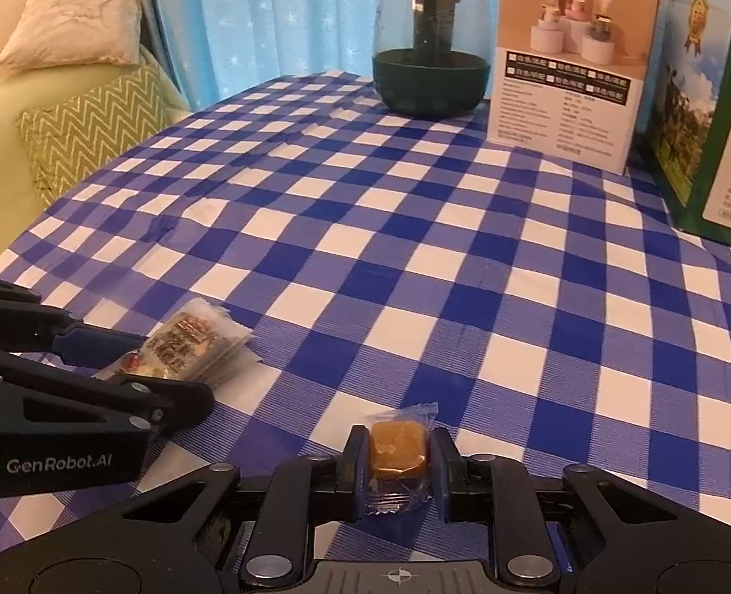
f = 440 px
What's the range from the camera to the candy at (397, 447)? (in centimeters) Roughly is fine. 13 cm.
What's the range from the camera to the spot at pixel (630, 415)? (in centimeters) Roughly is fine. 17 cm.
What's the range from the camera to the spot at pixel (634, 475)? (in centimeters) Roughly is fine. 15 cm.
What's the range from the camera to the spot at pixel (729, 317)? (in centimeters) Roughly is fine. 20 cm.
